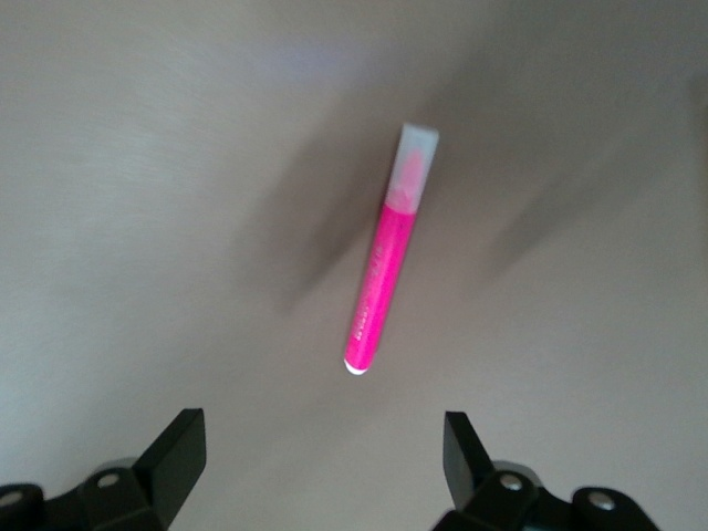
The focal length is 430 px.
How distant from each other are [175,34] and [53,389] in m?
0.203

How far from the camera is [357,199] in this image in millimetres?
198

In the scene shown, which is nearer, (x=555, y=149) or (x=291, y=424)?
(x=555, y=149)

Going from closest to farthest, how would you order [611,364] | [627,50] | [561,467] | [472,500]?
[472,500] < [627,50] < [611,364] < [561,467]

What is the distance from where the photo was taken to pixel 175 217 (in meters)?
0.196

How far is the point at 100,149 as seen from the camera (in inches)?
7.09

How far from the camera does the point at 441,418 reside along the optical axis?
0.886ft

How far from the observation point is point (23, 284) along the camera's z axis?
0.680 ft

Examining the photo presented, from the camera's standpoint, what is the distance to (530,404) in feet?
0.884

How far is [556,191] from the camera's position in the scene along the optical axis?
0.665 feet

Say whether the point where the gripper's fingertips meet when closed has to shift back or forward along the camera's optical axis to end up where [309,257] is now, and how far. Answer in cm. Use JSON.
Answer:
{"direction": "forward", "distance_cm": 4.7}

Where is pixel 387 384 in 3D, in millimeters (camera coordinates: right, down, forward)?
(18, 69, 253)

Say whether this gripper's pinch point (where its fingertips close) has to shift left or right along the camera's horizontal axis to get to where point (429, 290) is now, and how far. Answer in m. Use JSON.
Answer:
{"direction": "right", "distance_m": 0.049}

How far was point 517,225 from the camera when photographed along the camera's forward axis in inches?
8.25

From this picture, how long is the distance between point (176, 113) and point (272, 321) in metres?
0.110

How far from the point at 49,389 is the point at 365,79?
9.40 inches

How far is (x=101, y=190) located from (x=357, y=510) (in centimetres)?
26.9

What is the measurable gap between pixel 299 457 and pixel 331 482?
3.4 cm

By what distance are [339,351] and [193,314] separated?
8.0cm

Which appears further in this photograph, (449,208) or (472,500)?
(449,208)

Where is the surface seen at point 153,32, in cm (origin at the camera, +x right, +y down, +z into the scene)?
(-7.7, -8.9, 16.1)

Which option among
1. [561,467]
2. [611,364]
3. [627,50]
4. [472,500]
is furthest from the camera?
[561,467]

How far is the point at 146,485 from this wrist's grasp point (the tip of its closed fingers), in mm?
68

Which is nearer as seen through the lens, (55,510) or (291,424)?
(55,510)

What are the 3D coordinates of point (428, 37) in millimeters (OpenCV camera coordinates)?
(28, -91, 168)

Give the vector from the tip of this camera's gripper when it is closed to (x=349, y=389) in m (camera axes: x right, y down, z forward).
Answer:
(0.006, 0.013, 0.090)

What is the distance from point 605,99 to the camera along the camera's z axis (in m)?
0.184
